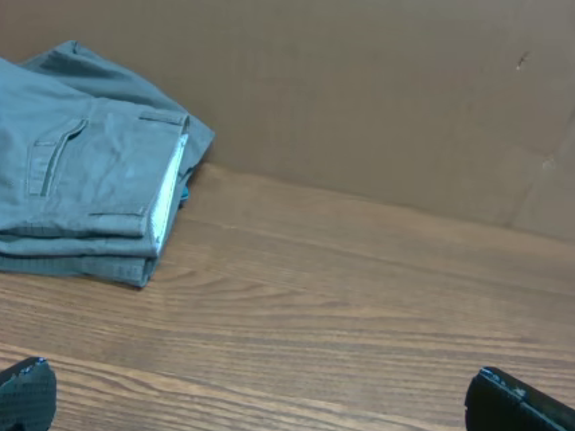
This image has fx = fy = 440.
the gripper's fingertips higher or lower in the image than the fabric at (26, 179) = Lower.
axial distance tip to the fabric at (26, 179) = 28.7 centimetres.
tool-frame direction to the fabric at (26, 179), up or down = Down.
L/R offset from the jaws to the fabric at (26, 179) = Left: 20.8 centimetres.
